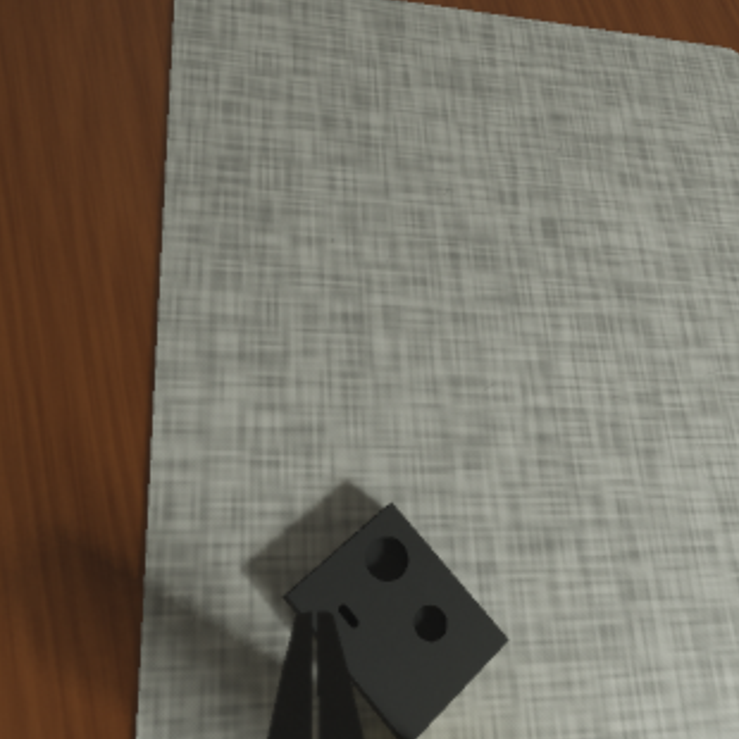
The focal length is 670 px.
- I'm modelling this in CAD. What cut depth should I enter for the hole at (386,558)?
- 0.3 inches
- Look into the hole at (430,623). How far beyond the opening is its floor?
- 0.3 inches
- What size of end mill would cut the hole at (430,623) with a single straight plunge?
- 0.7 inches
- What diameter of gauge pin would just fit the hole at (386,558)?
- 0.9 inches
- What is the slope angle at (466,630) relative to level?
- 0°
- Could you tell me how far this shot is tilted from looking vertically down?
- 26°
